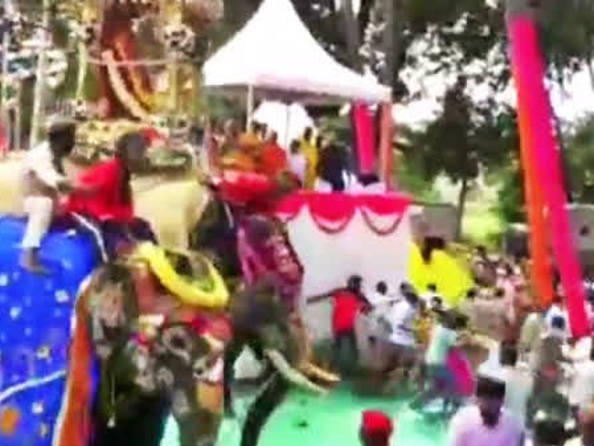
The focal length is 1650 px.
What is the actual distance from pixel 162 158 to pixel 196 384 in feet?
6.13

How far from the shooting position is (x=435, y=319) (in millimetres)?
13732

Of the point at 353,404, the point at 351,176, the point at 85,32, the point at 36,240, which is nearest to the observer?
the point at 36,240

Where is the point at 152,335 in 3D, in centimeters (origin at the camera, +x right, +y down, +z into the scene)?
(-66, 51, 750)

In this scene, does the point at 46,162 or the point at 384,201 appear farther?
the point at 384,201

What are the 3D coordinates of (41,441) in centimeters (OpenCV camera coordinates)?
(-113, 97, 726)

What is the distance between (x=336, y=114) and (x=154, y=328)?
1976cm

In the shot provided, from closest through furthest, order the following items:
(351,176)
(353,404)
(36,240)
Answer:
(36,240)
(353,404)
(351,176)

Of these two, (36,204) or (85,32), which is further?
(85,32)

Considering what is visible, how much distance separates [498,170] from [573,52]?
279 cm

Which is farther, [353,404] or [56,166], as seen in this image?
[353,404]

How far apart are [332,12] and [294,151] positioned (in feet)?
43.8

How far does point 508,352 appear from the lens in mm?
9388

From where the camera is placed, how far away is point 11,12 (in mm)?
35011

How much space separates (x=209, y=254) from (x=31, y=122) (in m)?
2.37

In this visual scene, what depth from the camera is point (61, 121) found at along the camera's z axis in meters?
7.77

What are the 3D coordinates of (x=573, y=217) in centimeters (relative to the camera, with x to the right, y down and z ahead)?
(409, -8, 2454)

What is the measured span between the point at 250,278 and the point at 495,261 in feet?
41.8

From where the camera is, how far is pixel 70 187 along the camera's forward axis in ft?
24.7

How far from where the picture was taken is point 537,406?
9363 millimetres

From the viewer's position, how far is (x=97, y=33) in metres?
11.8

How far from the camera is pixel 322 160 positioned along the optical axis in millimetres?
15986

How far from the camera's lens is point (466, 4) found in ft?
91.7
